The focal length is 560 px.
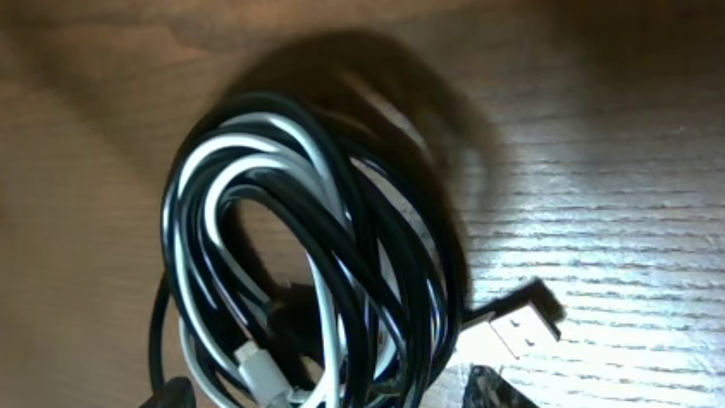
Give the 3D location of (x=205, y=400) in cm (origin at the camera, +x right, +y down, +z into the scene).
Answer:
(-6.1, 7.6, 20.9)

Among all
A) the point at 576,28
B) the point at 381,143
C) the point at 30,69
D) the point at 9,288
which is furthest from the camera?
the point at 9,288

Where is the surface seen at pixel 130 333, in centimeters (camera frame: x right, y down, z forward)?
(-9.6, 5.3, 22.1)

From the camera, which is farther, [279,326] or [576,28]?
[279,326]

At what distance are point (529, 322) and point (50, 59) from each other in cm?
17.6

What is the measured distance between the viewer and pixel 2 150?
0.22 metres

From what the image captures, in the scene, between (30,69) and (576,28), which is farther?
(30,69)

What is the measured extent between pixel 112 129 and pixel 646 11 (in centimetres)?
15.9

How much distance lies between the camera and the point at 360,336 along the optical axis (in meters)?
0.12

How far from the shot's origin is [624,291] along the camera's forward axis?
0.13 metres

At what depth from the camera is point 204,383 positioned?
16.1 centimetres

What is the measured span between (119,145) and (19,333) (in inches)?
5.60

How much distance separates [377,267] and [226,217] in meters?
0.07

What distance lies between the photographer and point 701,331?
0.13 meters

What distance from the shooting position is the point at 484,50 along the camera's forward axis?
0.420 ft

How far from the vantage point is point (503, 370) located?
0.15 meters

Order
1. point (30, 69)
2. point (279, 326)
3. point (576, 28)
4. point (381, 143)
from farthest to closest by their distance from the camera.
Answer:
point (30, 69)
point (279, 326)
point (381, 143)
point (576, 28)

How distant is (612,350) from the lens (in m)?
0.14

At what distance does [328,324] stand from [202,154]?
54 millimetres

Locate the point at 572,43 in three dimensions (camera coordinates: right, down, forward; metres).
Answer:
(0.043, -0.033, 0.120)

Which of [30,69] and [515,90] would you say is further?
[30,69]

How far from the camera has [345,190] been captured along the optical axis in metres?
0.12
